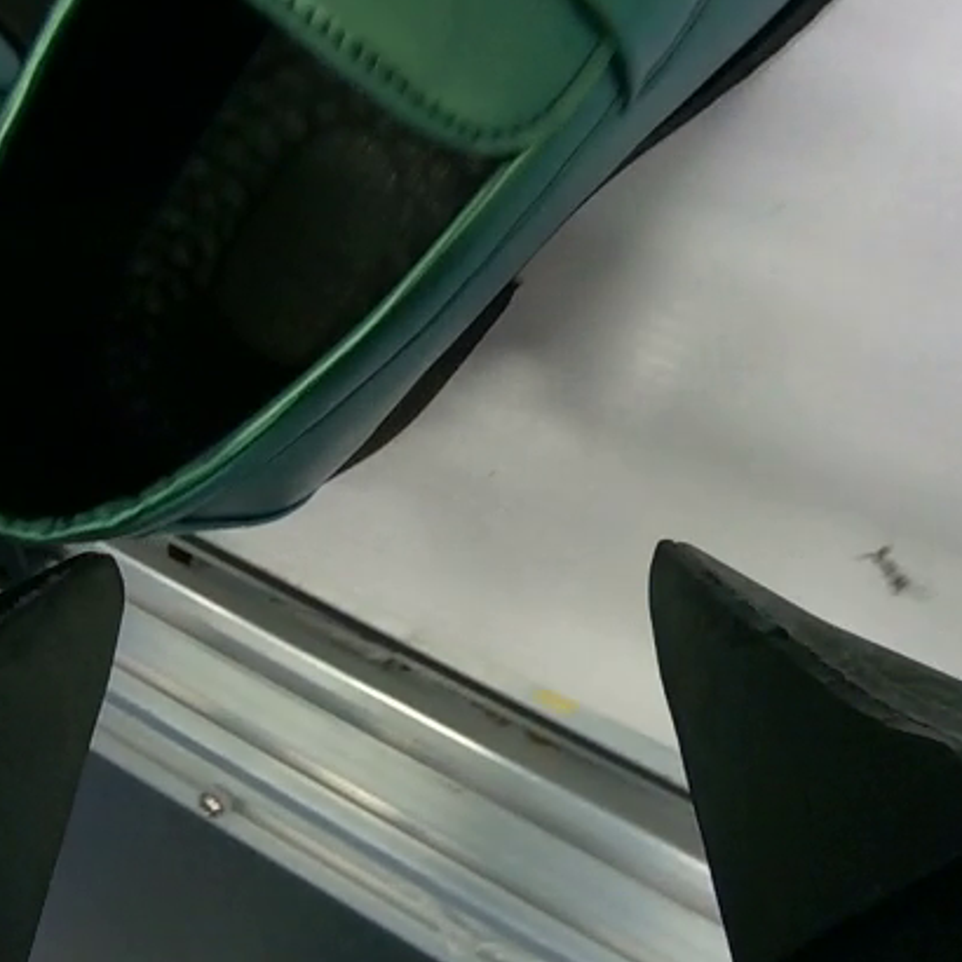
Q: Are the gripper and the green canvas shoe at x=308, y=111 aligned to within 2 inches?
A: yes
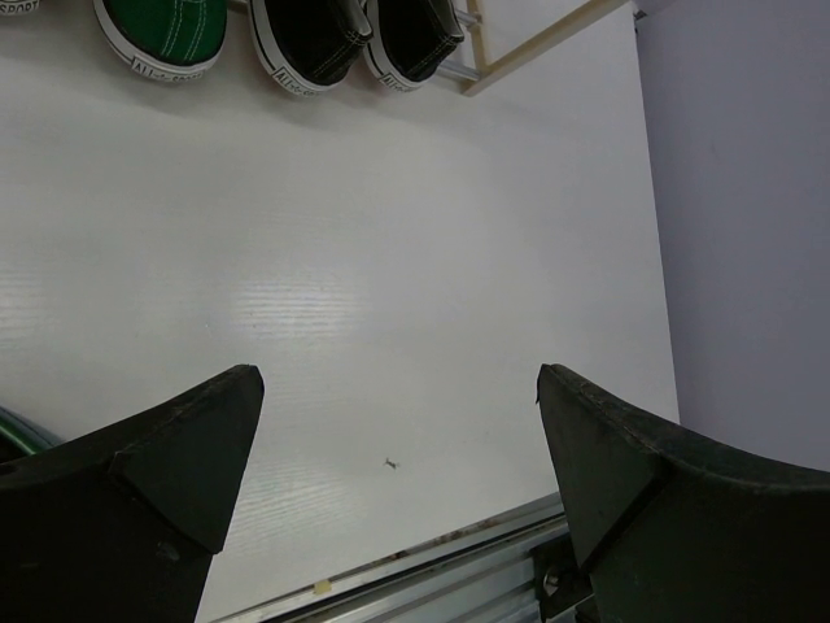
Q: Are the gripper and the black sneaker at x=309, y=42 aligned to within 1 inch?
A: no
